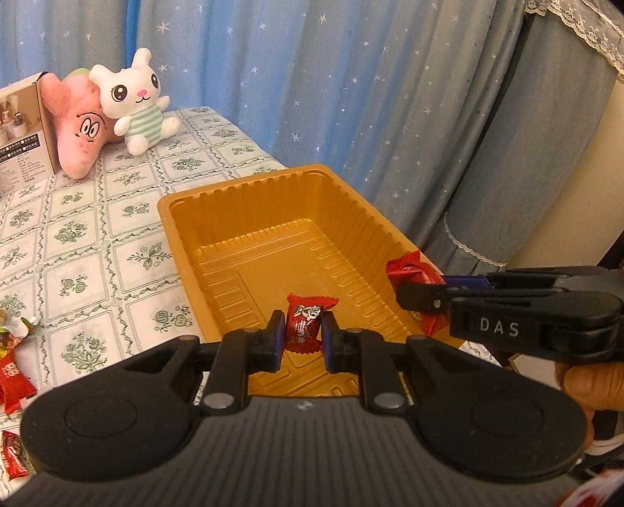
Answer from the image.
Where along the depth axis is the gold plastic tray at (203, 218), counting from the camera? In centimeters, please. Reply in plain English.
30.4 cm or so.
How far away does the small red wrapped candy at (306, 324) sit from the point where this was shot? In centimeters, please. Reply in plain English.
Depth: 14.3 cm.
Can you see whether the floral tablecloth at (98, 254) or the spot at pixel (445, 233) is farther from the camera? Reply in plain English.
The spot at pixel (445, 233) is further.
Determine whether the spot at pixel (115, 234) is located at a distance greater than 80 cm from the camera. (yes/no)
no
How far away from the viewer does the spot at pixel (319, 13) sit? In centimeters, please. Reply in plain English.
Roughly 58.1 cm.
